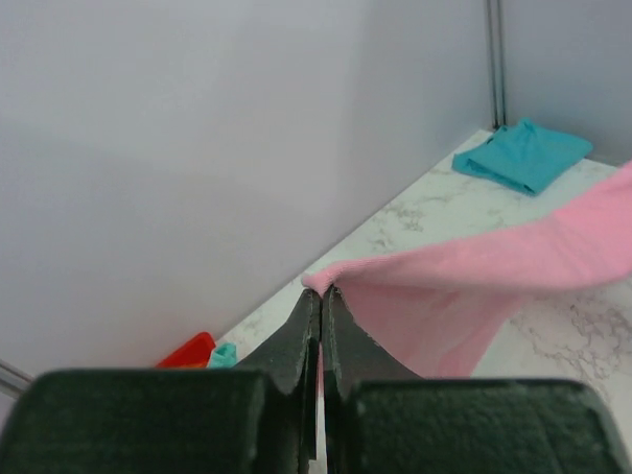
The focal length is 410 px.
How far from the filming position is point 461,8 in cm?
88.3

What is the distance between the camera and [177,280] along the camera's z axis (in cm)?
78.7

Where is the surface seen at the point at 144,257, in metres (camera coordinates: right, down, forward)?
(-0.304, 0.036, 0.732)

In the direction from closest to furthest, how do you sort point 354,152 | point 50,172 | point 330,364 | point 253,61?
point 330,364, point 50,172, point 253,61, point 354,152

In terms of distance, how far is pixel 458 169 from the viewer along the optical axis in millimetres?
1001

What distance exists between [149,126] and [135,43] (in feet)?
0.39

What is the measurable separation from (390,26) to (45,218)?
701 mm

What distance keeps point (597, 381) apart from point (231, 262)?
0.66 m

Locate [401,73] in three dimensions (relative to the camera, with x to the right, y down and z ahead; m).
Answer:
(0.183, -0.349, 0.872)

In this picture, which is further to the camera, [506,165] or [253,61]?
[506,165]

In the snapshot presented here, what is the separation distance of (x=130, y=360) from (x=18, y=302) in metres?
0.23

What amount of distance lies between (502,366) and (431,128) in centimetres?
58.9

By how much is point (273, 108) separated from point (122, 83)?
0.25 metres

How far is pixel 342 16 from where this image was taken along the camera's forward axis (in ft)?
2.44

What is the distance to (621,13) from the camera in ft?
2.40

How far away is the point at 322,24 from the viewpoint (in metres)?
0.73

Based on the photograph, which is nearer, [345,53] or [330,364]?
[330,364]

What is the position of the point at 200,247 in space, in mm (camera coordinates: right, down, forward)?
(-221, 21, 785)

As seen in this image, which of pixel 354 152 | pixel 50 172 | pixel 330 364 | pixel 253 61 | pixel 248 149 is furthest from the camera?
pixel 354 152

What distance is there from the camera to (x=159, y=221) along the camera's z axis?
2.361ft

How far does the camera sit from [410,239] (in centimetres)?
90.5

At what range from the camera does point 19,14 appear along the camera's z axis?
51.3 cm

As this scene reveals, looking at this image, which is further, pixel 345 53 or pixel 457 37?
pixel 457 37
